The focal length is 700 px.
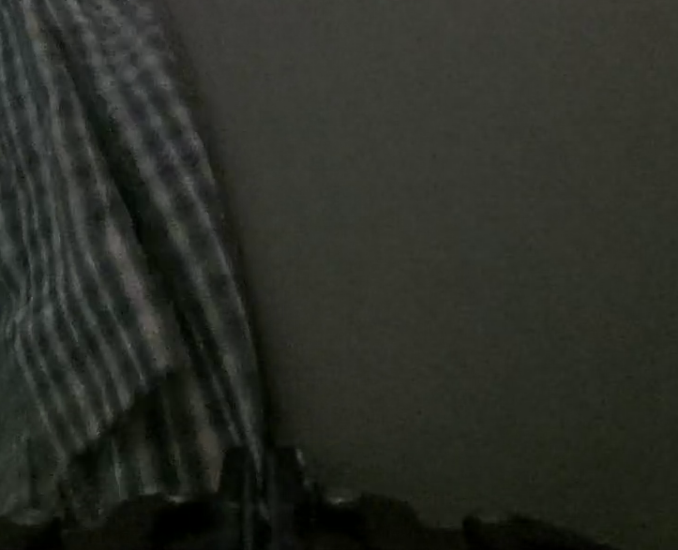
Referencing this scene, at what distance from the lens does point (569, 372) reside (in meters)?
0.15

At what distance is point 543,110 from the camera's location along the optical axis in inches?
5.97

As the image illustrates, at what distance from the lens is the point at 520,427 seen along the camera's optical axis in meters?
0.15

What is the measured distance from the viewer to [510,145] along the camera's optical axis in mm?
159

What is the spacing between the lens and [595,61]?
141 mm

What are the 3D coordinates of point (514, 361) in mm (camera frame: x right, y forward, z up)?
(41, 157, -20)

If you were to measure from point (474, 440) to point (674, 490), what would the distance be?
0.05 m

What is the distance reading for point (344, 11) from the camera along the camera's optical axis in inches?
7.89

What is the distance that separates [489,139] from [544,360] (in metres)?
0.05

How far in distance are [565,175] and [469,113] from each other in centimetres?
3.2

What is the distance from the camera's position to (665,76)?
0.13 m

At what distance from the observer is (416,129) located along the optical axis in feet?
0.59

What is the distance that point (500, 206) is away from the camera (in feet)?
0.53

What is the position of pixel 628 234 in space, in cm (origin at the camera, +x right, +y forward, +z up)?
(6.1, 13.6, 0.9)

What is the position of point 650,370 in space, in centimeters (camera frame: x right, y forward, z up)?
(6.4, 13.2, -1.9)
